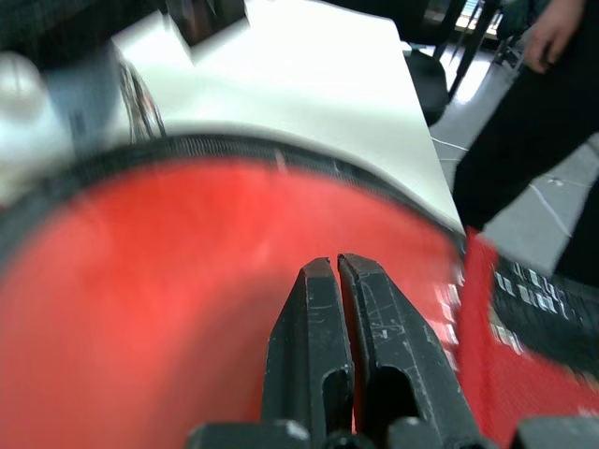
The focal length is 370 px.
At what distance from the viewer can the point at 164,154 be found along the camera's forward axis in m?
0.149

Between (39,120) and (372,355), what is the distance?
0.189 meters

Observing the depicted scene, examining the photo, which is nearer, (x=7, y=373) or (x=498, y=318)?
(x=7, y=373)

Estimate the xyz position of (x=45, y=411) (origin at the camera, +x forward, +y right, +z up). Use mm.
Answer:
(85, -60, -43)

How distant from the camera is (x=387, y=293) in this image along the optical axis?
0.241 feet

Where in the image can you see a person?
[533, 112]

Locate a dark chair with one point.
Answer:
(426, 79)

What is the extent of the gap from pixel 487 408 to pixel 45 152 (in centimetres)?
19.6

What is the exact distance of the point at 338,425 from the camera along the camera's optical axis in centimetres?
6.0

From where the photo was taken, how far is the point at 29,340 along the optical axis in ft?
0.311

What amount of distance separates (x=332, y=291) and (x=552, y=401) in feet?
0.307

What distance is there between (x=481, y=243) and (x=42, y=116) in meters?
0.211

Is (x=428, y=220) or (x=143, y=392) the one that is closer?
(x=143, y=392)

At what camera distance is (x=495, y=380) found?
0.385 feet

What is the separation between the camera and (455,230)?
0.168m

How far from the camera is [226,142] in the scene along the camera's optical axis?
6.67 inches

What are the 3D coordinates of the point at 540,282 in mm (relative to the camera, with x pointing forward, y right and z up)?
(148, 96, -22)

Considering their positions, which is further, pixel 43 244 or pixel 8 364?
pixel 43 244

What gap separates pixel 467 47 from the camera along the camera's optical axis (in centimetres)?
92.4
